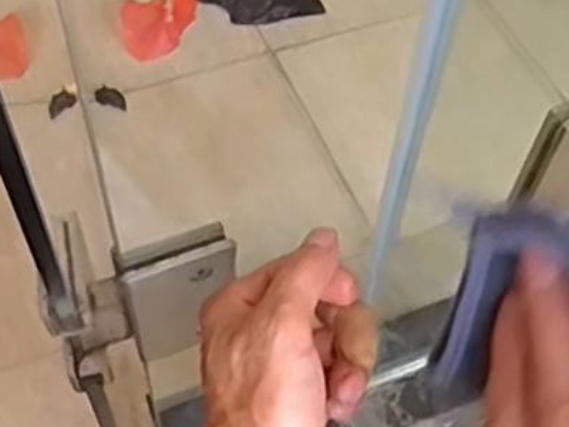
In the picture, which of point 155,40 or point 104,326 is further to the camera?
point 155,40

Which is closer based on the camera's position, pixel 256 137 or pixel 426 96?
pixel 426 96

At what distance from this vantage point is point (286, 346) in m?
0.323

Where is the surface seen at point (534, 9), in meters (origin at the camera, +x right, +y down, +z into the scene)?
(0.298, -0.244, 1.004)

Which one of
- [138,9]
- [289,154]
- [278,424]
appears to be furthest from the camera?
[138,9]

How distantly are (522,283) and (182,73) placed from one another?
0.744 metres

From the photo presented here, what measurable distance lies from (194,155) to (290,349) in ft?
2.072

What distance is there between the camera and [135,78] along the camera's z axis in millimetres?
974

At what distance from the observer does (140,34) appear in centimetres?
100.6

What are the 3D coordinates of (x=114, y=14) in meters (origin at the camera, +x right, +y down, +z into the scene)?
(-0.207, -0.241, 1.010)

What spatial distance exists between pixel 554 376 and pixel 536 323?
0.018 m

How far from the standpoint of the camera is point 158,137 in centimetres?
94.5

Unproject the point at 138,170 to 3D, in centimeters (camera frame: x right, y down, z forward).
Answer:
(-16.0, -4.8, 92.1)

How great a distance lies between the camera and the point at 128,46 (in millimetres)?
992

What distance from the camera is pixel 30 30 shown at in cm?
99.0

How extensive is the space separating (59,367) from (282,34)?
47.4cm

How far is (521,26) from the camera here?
3.235ft

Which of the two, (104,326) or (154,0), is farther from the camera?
(154,0)

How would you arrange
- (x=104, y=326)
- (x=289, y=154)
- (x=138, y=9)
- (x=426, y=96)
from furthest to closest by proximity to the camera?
(x=138, y=9), (x=289, y=154), (x=104, y=326), (x=426, y=96)

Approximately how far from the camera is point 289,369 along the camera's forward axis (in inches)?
12.61

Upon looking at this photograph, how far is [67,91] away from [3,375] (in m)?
0.363

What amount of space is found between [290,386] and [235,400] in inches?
0.91

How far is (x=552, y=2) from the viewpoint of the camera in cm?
101.9
